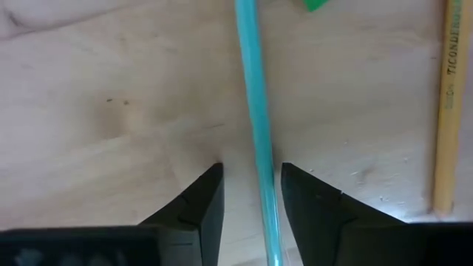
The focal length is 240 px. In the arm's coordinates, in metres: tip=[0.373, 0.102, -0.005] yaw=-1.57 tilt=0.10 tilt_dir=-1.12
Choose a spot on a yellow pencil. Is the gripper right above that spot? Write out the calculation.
Yellow pencil: at (448, 104)
Going straight down, the gripper lands at: (258, 171)
Offset right in the picture ≈ 0.086 m
Offset up in the picture ≈ 0.030 m
Picture right, in the arm's axes = (cos(yaw), sin(yaw)) = (cos(-1.57), sin(-1.57)) = (0.001, -1.000)
Picture up, in the arm's axes = (-sin(yaw), cos(yaw)) = (1.000, 0.001)
Move = offset right × picture right + offset up × picture up = 0.086 × (0.001, -1.000) + 0.030 × (1.000, 0.001) = (0.030, -0.086) m
Target = tip + move = (0.373, 0.102) + (0.030, -0.086) = (0.403, 0.016) m
Distance to move = √(0.030² + (-0.086)²) = 0.091 m
Lined up (within 0.02 m)? 0.091 ≥ 0.02, so no
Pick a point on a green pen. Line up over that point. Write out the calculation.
Green pen: at (258, 111)
Going straight down, the gripper lands at: (258, 171)
Offset right in the picture ≈ -0.001 m
Offset up in the picture ≈ 0.028 m
Picture right, in the arm's axes = (cos(yaw), sin(yaw)) = (cos(-1.57), sin(-1.57)) = (0.001, -1.000)
Picture up, in the arm's axes = (-sin(yaw), cos(yaw)) = (1.000, 0.001)
Move = offset right × picture right + offset up × picture up = -0.001 × (0.001, -1.000) + 0.028 × (1.000, 0.001) = (0.028, 0.001) m
Target = tip + move = (0.373, 0.102) + (0.028, 0.001) = (0.401, 0.103) m
Distance to move = √(0.028² + 0.001²) = 0.028 m
Lined up before the move (within 0.02 m)? 0.028 ≥ 0.02, so no
